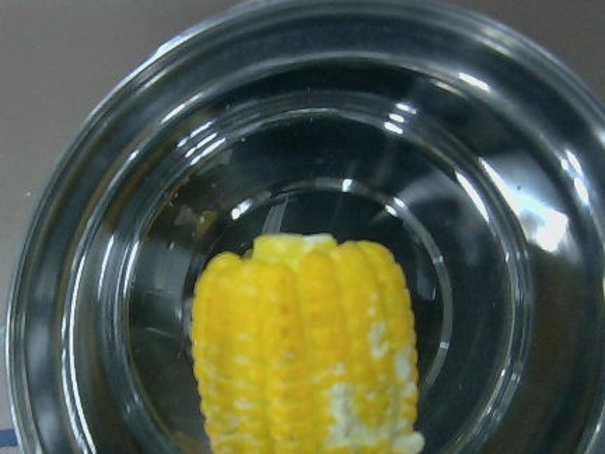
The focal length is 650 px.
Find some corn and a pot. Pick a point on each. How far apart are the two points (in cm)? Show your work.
Corn: at (306, 342), depth ≈ 13.4 cm
Pot: at (402, 122), depth ≈ 28.3 cm
Difference across the image ≈ 10.3 cm
Depth difference = 28.3 - 13.4 = 14.9 cm
Distance = √(difference across the image² + depth difference²) = √(10.3² + 14.9²) = 18.1 cm
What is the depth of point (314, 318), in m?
0.134
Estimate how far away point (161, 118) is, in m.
0.226
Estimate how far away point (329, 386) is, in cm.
13.4
